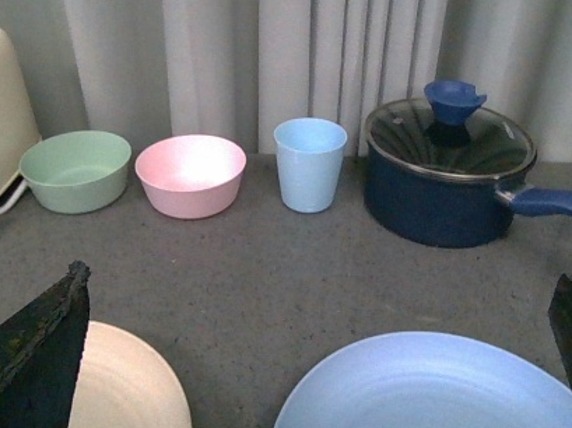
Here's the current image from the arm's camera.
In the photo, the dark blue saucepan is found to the right of the gripper.
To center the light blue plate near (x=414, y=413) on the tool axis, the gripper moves 90 millimetres to the right and 267 millimetres down.
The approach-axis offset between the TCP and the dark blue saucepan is 374 millimetres.
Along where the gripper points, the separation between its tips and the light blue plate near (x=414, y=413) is 168 millimetres.
